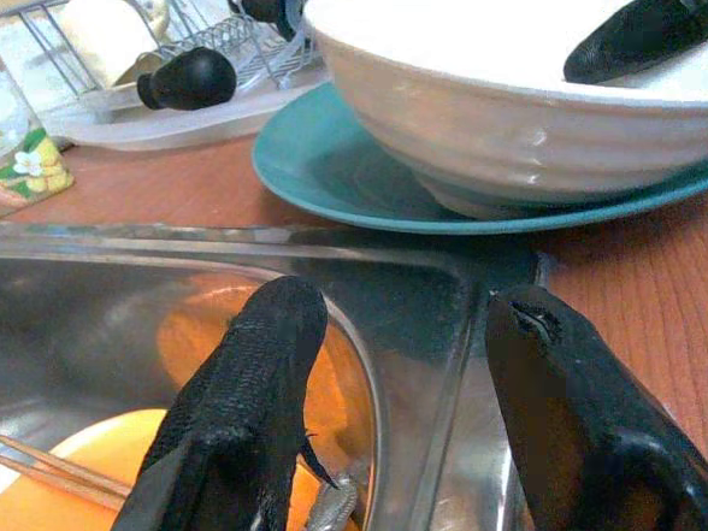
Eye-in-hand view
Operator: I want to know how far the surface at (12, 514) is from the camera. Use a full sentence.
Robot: The estimated depth of the surface at (12, 514) from the camera is 28 centimeters.
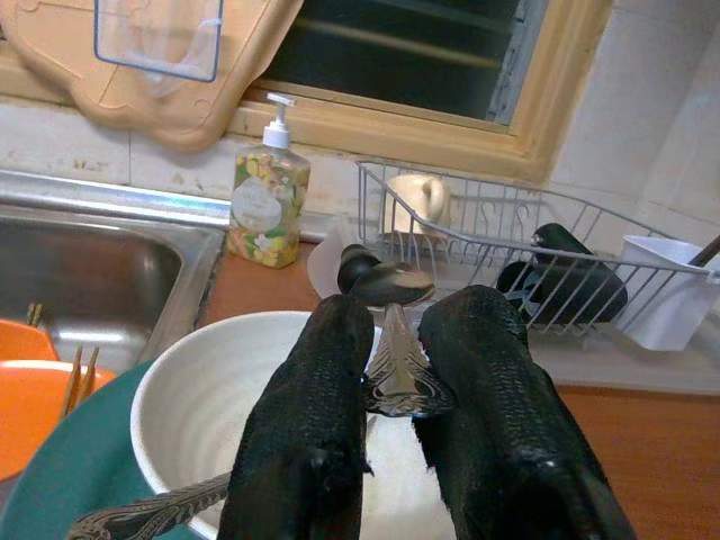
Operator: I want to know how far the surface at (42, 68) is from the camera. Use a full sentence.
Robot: The estimated depth of the surface at (42, 68) from the camera is 53 centimeters.
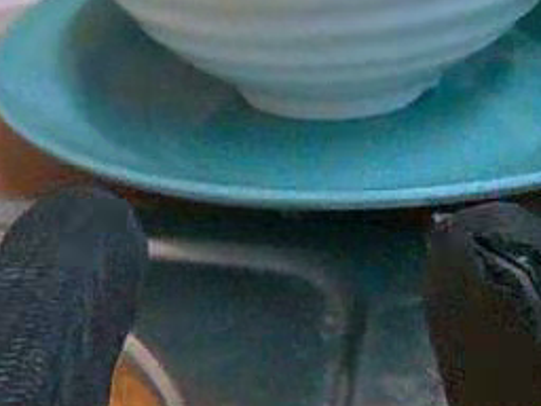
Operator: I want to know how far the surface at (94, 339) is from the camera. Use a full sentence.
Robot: The estimated depth of the surface at (94, 339) from the camera is 8 centimeters.
